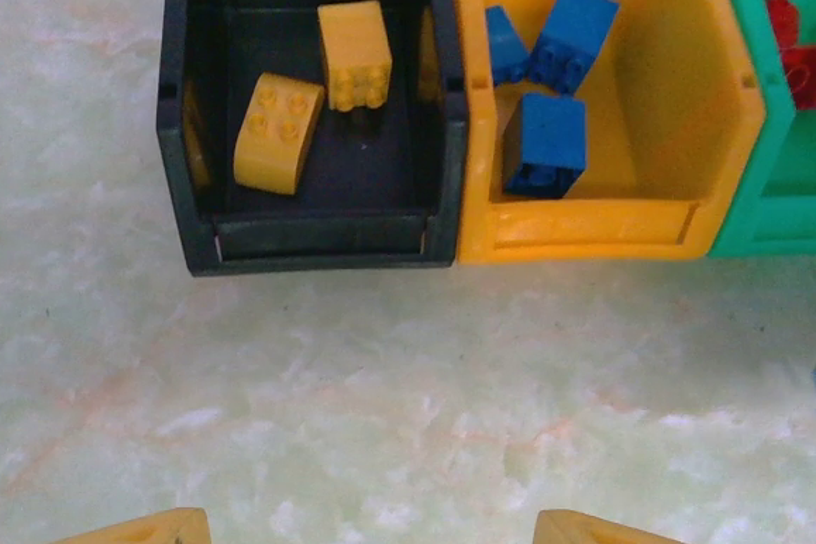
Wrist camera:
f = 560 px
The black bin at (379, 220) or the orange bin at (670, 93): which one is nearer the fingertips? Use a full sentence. Of the black bin at (379, 220) and the orange bin at (670, 93), the one with less distance to the fingertips is the black bin.
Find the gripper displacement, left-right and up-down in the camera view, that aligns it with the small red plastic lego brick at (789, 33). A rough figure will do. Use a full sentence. In the wrist camera view, aligning the jaws with the small red plastic lego brick at (789, 33) takes a move of 23 centimetres to the right and 7 centimetres up.
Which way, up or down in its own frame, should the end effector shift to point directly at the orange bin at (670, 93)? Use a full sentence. To aim directly at the orange bin at (670, 93), the end effector must shift, in its own frame, up.
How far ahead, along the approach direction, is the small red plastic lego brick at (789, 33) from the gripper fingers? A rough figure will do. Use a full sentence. Along the gripper's pointing direction, the small red plastic lego brick at (789, 33) lies ahead of the fingertips by 29 centimetres.
